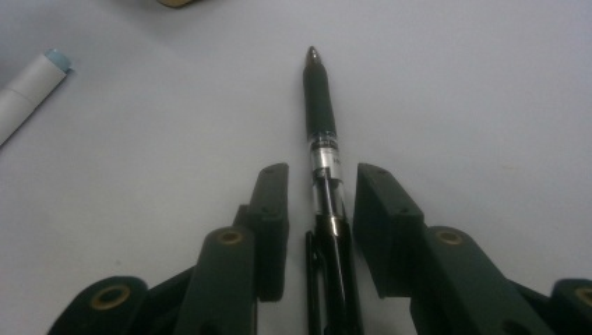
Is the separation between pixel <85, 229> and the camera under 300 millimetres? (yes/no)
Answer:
Yes.
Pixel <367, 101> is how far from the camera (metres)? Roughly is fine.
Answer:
0.14 metres.
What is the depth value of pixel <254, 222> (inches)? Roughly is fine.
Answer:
3 inches.
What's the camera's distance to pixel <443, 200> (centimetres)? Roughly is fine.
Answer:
11 centimetres.
